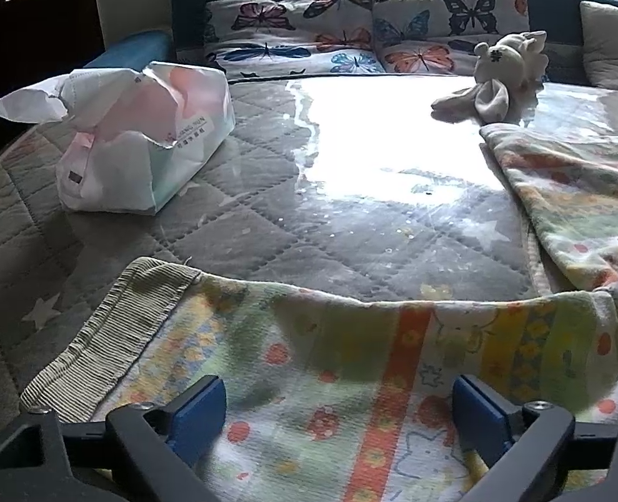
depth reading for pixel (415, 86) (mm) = 443
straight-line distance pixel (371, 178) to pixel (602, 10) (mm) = 1796
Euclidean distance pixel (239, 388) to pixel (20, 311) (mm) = 139
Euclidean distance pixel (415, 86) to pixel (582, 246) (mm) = 279
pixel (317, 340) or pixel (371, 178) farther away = pixel (371, 178)
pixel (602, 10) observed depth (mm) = 1384
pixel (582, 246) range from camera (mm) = 221
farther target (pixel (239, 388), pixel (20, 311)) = pixel (20, 311)
